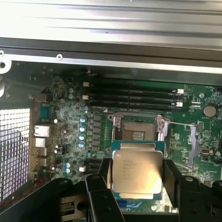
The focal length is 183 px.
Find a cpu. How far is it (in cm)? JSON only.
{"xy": [137, 172], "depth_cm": 14.1}
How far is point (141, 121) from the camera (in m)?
0.30
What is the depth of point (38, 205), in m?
0.08
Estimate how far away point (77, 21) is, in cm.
15.2
